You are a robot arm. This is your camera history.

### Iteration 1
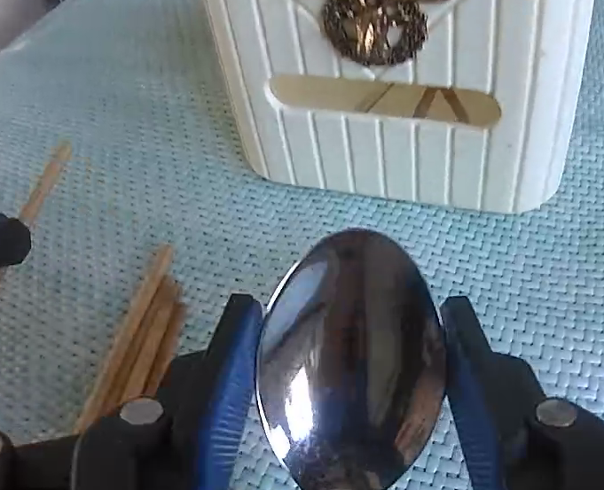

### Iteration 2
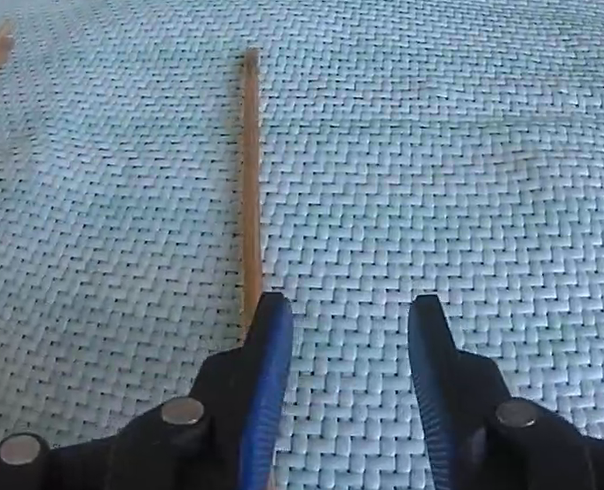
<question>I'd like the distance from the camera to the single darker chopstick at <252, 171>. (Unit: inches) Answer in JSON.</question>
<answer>{"estimate_in": 7.8}</answer>
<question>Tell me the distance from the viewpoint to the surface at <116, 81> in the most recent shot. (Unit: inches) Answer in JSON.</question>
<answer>{"estimate_in": 9.3}</answer>
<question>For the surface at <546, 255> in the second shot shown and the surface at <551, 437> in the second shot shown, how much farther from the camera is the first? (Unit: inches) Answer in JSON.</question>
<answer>{"estimate_in": 3.7}</answer>
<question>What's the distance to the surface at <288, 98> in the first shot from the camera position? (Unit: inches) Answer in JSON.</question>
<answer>{"estimate_in": 8.9}</answer>
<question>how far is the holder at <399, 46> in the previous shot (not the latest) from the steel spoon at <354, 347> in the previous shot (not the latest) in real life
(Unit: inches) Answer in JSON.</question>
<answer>{"estimate_in": 4.7}</answer>
